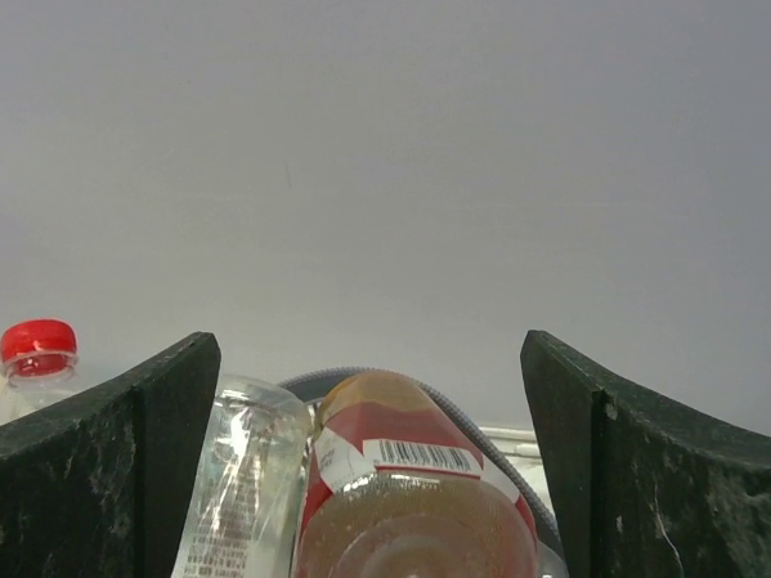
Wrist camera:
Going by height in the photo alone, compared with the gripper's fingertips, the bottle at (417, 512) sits lower.
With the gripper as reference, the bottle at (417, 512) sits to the right.
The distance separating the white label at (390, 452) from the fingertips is 3.4 centimeters.
